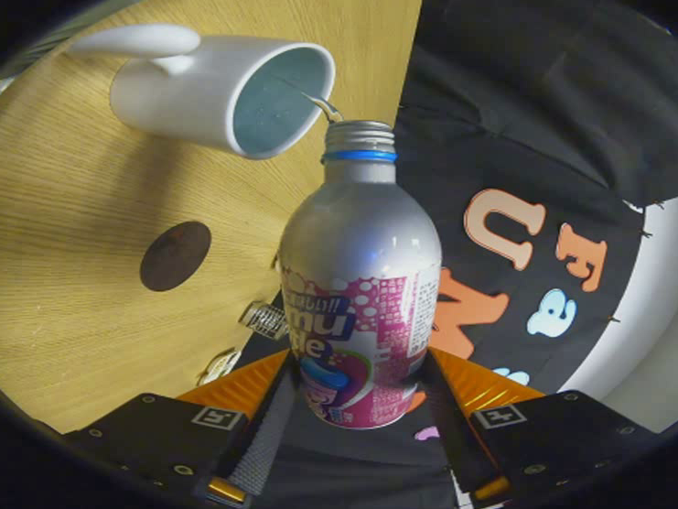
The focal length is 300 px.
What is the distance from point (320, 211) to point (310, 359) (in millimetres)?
72

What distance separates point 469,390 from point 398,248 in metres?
0.071

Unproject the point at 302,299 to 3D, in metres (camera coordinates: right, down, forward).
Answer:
(-0.014, 0.020, 0.111)

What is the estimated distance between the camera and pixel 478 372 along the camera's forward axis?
10.9 cm

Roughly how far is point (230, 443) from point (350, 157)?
11.7 centimetres

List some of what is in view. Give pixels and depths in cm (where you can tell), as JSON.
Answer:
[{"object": "wooden table", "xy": [60, 207]}, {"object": "black cloth wall", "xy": [545, 88]}, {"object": "small striped tag", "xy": [264, 319]}, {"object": "silver bottle", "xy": [360, 243], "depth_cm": 9.8}, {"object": "round dark brown coaster", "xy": [176, 255]}, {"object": "white cup", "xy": [220, 92]}]

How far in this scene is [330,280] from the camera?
10.1 centimetres

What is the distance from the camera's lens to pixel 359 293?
3.98 inches

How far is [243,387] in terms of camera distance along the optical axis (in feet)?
0.344

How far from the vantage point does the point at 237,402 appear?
9.3 cm

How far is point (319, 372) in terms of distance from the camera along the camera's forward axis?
0.398 ft

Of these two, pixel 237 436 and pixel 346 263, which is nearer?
pixel 237 436

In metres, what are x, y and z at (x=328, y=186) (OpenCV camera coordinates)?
(-0.004, -0.030, 0.110)

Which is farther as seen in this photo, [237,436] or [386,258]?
[386,258]

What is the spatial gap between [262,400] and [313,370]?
32 millimetres

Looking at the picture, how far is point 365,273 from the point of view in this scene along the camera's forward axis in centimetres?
9.9

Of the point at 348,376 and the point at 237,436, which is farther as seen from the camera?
the point at 348,376

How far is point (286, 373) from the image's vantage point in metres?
0.123
